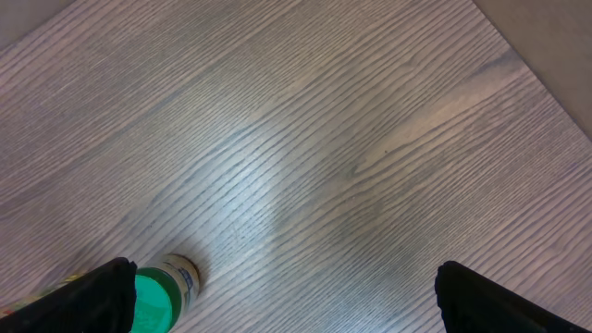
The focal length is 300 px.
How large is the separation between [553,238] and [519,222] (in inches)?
1.77

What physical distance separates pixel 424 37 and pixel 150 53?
0.340m

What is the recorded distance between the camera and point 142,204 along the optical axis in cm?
35.2

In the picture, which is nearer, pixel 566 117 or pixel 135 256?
pixel 135 256

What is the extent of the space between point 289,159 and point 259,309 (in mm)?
178

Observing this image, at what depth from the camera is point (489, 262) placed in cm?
35.6

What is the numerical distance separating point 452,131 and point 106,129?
16.52 inches

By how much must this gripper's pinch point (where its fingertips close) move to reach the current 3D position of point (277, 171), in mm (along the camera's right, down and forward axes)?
(-19, -27, 263)

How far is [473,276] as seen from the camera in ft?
0.253

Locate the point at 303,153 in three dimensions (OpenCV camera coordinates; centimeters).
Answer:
(1.3, -1.5, 36.0)

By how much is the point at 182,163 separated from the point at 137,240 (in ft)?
0.343

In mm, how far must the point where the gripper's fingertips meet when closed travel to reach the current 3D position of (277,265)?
269

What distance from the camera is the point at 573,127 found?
37.0 centimetres

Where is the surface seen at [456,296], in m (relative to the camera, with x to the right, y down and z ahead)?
(0.045, 0.036, 0.082)

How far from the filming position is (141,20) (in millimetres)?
368

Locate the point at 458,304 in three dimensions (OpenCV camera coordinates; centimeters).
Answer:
(4.5, 3.8, 8.1)

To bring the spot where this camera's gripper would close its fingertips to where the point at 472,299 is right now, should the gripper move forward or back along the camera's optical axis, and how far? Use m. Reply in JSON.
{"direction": "back", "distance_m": 0.020}

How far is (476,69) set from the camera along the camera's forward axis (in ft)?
1.223

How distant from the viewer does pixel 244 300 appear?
34.7 centimetres

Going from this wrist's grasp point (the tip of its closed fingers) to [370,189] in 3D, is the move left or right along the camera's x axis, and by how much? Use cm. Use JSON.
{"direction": "right", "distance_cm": 9.2}

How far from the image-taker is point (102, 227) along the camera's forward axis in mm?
349

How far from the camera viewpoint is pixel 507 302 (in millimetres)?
64

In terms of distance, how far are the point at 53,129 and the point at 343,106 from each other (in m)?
0.350
